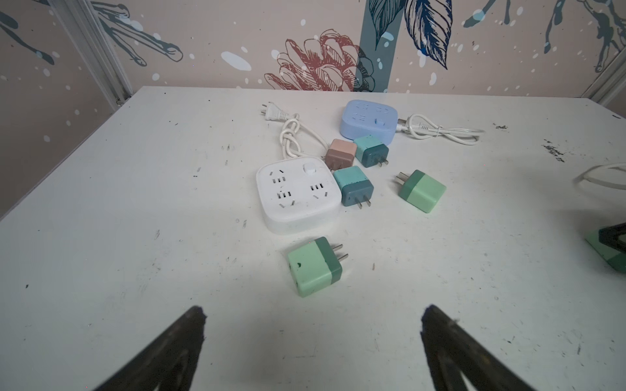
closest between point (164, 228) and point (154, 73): Point (164, 228).
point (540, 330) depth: 8.2 inches.
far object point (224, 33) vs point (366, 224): Point (224, 33).
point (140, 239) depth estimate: 9.9 inches.
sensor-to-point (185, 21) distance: 17.6 inches.
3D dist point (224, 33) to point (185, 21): 3.0 inches.
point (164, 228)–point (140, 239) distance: 1.0 inches.
